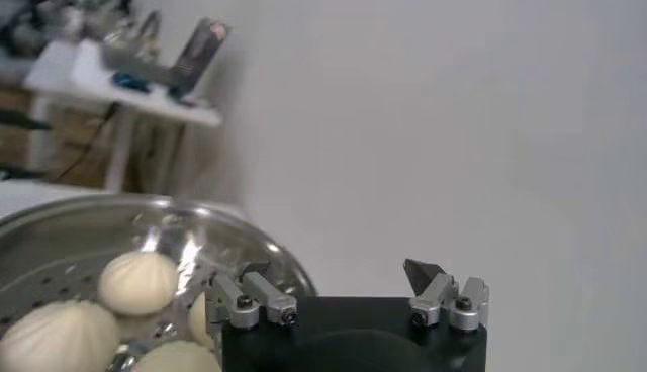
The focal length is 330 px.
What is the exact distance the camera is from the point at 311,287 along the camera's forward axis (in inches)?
14.41

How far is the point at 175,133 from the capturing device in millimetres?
1656

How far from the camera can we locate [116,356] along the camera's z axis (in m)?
0.290

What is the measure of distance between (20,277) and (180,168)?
130.3 centimetres

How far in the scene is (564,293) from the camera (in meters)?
0.349

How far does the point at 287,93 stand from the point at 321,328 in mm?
811

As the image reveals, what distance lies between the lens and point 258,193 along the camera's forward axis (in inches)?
36.48

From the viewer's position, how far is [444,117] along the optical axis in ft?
1.638

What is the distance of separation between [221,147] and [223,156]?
0.141 ft

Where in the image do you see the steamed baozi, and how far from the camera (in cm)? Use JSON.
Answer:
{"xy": [139, 281], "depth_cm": 32.8}

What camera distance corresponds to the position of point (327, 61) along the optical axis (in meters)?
0.765

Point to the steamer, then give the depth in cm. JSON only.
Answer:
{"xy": [253, 253], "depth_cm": 43.7}

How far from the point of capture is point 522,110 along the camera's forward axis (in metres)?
0.410

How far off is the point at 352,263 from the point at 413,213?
160mm

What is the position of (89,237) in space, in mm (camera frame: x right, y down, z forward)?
(-274, 57, 378)

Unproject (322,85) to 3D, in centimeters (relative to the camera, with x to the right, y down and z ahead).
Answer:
(-1.0, -23.5, 76.1)

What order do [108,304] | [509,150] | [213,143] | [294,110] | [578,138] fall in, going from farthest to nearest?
[213,143], [294,110], [509,150], [578,138], [108,304]

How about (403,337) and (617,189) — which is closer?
(403,337)

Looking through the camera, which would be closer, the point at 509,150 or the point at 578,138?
the point at 578,138
